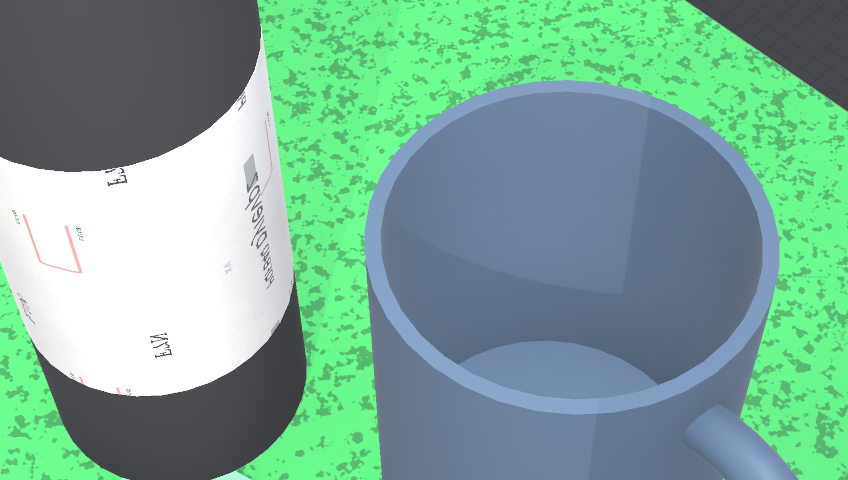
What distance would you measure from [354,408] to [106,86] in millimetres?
143

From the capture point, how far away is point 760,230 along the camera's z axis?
0.992ft

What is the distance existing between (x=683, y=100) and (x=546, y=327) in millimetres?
91

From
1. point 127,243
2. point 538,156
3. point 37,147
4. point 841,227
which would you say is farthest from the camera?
point 841,227

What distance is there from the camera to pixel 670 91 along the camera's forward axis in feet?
1.472

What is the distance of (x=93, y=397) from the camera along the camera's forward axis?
35.1 cm

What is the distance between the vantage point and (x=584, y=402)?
0.281 metres

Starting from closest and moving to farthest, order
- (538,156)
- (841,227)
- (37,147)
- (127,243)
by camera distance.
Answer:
(37,147) < (127,243) < (538,156) < (841,227)

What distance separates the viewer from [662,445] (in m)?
0.295

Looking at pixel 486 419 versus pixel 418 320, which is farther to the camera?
pixel 418 320

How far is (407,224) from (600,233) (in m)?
0.051

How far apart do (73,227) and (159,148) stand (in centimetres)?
2.6

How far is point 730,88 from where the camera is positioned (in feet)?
1.473

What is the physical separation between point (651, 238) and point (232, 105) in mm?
102

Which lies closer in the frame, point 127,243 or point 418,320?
point 127,243

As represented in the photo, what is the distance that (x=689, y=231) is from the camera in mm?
338

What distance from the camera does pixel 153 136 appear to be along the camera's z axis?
283 millimetres

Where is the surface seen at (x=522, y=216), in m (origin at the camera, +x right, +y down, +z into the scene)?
(0.021, -0.005, 0.354)

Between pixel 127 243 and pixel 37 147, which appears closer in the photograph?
pixel 37 147

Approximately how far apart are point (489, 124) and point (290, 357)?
80 mm

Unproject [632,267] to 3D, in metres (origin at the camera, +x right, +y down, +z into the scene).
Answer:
(0.046, 0.006, 0.362)

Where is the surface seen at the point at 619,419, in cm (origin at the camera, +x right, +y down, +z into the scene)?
(3.3, 3.1, 28.2)

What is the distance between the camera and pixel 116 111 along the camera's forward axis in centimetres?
27.4
